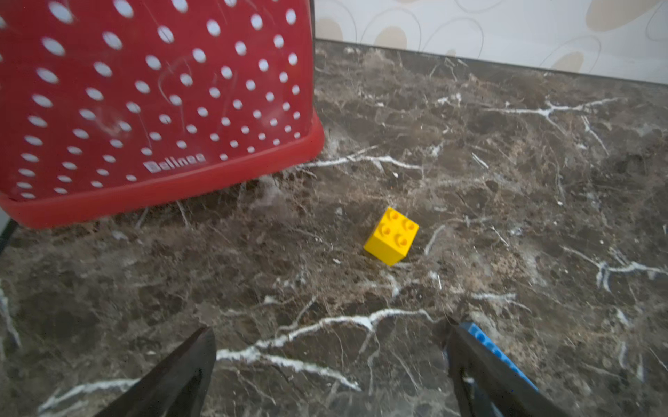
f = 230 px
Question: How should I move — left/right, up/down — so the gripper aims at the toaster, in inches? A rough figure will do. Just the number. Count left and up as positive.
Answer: 4, 3

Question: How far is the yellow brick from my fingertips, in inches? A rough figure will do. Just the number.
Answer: 5

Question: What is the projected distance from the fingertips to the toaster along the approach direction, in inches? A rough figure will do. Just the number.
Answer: 4

